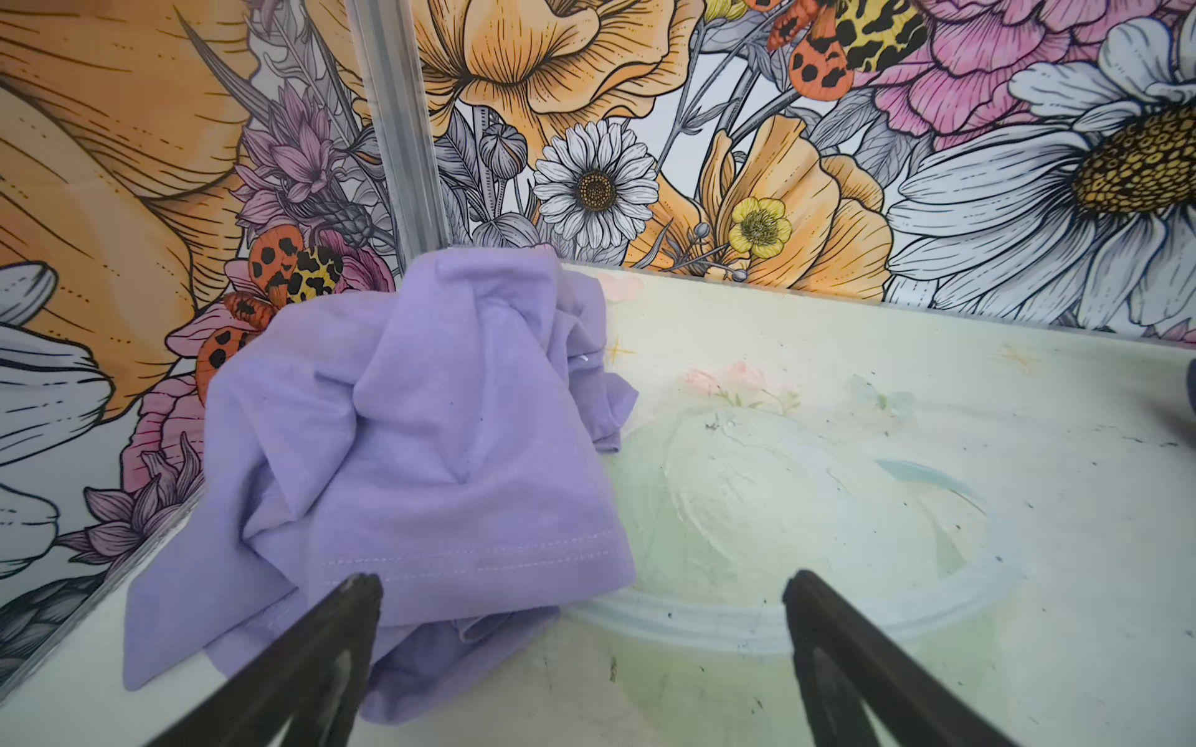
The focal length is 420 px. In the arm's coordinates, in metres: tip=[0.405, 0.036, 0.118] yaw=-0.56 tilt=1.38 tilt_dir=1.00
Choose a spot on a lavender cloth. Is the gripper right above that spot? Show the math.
Lavender cloth: at (421, 452)
Going straight down, the gripper lands at: (570, 742)
Error right in the image ≈ -0.061 m
Error up in the image ≈ 0.068 m
Image right, in the arm's axes = (cos(yaw), sin(yaw)) = (cos(-0.56), sin(-0.56)) = (0.847, -0.531)
Image up, in the arm's axes = (-sin(yaw), cos(yaw)) = (0.531, 0.847)
Move = error right * image right + error up * image up = -0.061 * (0.847, -0.531) + 0.068 * (0.531, 0.847) = (-0.016, 0.090) m
Target = tip + move = (0.405, 0.036) + (-0.016, 0.090) = (0.389, 0.126) m
Length of the move = sqrt((-0.016)^2 + 0.090^2) = 0.091 m
Lined up (within 0.02 m)? 0.091 >= 0.02, so no
